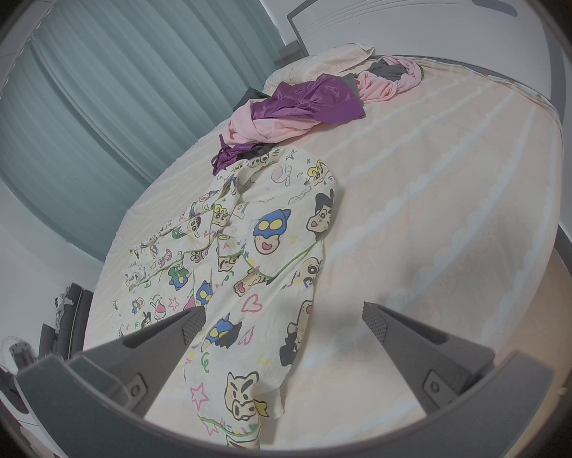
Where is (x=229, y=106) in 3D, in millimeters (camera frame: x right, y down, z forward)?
(-480, -1050, 1192)

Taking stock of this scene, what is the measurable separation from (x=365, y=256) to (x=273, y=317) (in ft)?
0.346

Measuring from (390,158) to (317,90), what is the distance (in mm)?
237

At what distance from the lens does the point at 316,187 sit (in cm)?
20.2

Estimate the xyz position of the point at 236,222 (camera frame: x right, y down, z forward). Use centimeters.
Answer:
(-7.8, -1.1, 26.0)

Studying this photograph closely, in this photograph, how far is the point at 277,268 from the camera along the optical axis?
0.587 ft

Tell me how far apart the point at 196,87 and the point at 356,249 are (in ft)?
5.319

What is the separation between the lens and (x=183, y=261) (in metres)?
0.273

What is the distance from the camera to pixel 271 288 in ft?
0.543

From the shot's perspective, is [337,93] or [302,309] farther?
[337,93]

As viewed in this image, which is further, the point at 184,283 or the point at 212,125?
the point at 212,125

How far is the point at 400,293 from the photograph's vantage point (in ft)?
0.403

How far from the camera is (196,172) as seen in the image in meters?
0.551

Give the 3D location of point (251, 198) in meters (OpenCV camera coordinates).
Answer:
(-0.055, -0.050, 0.267)

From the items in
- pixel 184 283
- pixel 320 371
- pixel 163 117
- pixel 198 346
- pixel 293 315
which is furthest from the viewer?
pixel 163 117

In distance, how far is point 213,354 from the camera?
0.489 feet

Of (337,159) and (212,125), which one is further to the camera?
(212,125)

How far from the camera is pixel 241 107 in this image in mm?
359

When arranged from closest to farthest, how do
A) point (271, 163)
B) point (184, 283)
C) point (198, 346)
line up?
point (198, 346) → point (184, 283) → point (271, 163)

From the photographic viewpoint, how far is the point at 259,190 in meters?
0.260

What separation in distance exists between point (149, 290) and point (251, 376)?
0.301 metres

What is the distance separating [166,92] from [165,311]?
5.210ft

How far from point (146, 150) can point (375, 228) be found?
1775 millimetres
